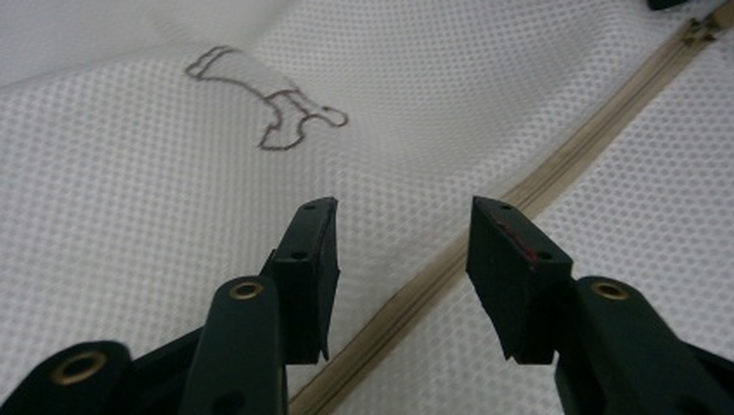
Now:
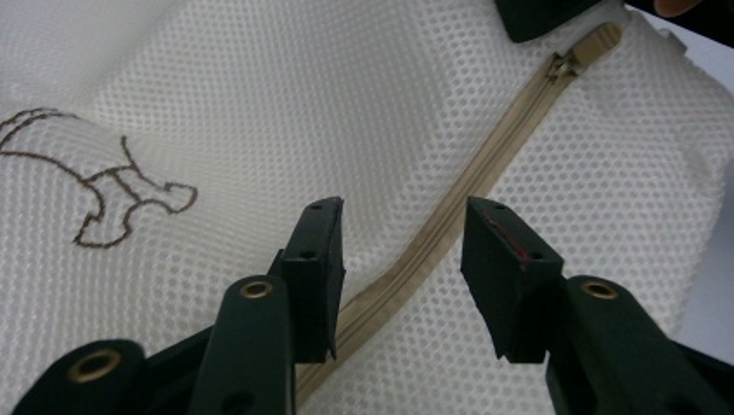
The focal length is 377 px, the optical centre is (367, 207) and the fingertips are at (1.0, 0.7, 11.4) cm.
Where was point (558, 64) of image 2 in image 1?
[695, 29]
